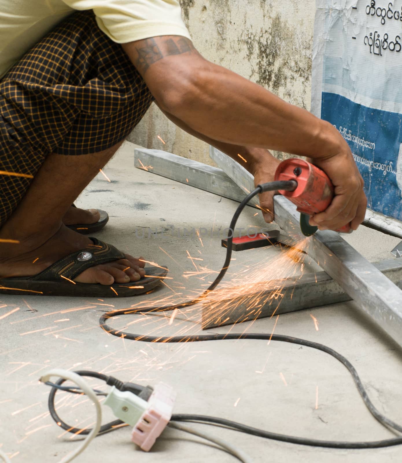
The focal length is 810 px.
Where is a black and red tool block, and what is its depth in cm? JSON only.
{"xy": [253, 240], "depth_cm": 163.3}
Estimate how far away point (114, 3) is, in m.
1.140
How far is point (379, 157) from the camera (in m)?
1.673
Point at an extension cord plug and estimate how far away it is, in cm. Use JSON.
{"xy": [143, 412], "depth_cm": 103.1}
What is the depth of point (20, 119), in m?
1.254
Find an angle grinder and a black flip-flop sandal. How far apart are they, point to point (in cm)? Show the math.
Angle grinder: pixel (307, 191), depth ≈ 121.1 cm
Black flip-flop sandal: pixel (90, 226), depth ≈ 165.5 cm
Difference in the image plane ≈ 38.6 cm
Depth difference = 165.5 − 121.1 = 44.4 cm
Straight-line distance = √(difference in the image plane² + depth difference²) = √(38.6² + 44.4²) = 58.8 cm
